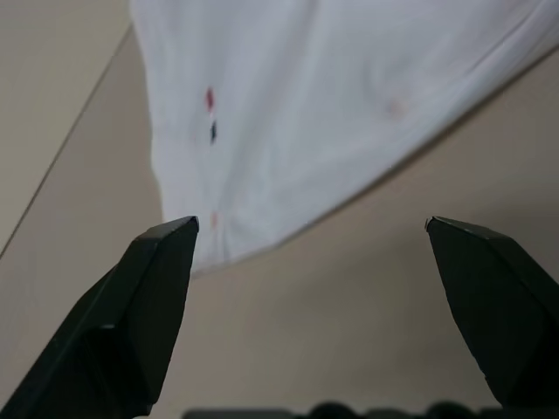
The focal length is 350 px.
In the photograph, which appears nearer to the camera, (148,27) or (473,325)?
(473,325)

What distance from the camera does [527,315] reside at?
0.064 meters

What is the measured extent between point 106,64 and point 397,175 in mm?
283

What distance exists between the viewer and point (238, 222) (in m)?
0.193

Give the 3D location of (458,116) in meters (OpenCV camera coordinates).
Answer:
(0.076, -0.040, 0.144)

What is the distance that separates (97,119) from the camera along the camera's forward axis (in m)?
0.294

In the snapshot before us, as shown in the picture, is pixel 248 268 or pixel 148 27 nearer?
pixel 248 268

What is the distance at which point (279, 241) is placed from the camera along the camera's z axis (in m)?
0.177

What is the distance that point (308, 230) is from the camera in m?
0.170

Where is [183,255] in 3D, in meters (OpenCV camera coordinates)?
(-0.025, 0.012, 0.092)

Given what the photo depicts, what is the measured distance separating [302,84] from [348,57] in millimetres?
29

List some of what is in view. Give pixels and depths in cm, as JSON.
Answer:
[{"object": "small red tag", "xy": [208, 95], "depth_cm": 23.1}]

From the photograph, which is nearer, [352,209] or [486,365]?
[486,365]

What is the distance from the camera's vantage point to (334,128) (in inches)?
6.94

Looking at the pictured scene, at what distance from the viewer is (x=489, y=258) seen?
75 millimetres

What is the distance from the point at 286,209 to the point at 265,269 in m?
0.033

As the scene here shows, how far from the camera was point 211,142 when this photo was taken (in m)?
0.219

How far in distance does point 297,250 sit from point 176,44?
0.637 feet
